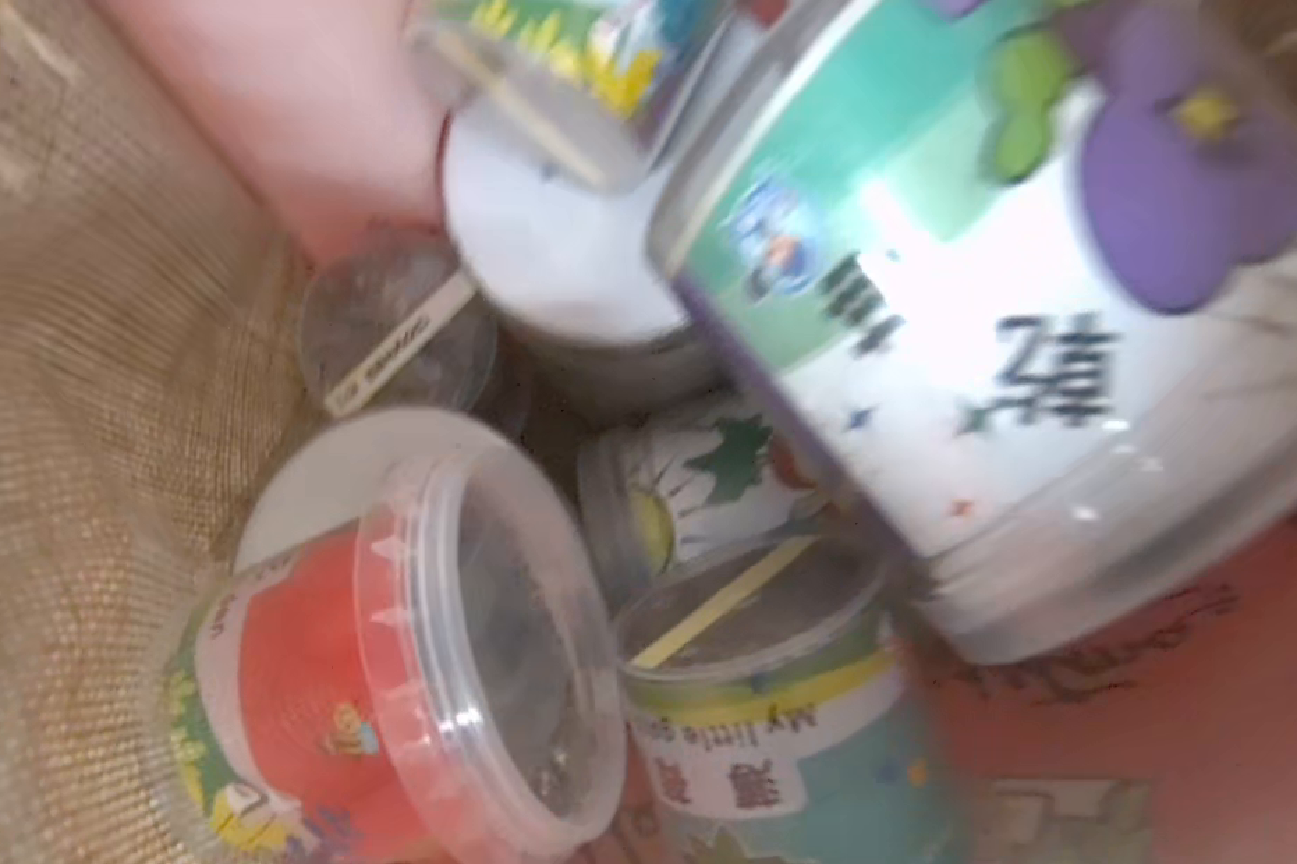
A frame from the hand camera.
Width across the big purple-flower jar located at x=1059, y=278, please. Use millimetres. 89 mm
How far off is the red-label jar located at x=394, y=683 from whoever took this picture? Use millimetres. 136 mm
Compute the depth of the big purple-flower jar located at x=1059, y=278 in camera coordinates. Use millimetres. 120 mm
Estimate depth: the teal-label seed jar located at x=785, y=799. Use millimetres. 157 mm
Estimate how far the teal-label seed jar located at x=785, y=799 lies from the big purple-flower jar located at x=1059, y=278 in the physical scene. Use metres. 0.086 m
